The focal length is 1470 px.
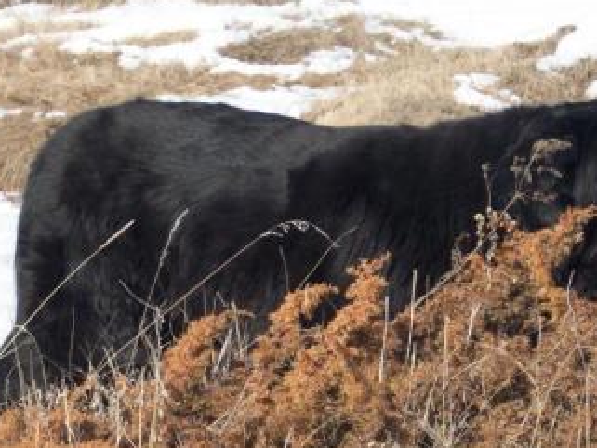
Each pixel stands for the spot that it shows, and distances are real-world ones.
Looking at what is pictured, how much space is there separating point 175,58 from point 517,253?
15808 mm

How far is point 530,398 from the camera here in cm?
392

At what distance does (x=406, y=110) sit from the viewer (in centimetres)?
1518

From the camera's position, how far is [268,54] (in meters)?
19.8

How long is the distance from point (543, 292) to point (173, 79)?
1501cm

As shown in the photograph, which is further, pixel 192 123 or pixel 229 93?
pixel 229 93

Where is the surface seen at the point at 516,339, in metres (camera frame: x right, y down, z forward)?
(0.59, 0.31, 3.97)

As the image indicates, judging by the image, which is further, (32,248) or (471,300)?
(32,248)

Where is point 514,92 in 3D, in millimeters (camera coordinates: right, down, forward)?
(2393, -1465, 16294)

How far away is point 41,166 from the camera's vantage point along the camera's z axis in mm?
5319

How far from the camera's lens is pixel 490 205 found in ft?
15.2

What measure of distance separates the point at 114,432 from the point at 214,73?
15.3 metres

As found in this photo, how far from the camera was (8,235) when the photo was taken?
10194 millimetres

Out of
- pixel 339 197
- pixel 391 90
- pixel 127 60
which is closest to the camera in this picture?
pixel 339 197

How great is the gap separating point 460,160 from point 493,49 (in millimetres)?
14346

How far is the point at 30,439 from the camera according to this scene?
3.71m

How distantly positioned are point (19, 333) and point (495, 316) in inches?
69.4

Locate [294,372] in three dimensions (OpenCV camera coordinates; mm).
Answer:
(-10, 387, 3830)

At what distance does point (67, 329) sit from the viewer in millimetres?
5045

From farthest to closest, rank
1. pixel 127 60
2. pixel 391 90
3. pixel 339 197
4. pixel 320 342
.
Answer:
pixel 127 60 → pixel 391 90 → pixel 339 197 → pixel 320 342

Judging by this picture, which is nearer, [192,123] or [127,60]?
[192,123]

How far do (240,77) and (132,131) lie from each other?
13413 mm

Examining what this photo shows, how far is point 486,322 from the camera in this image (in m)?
4.16
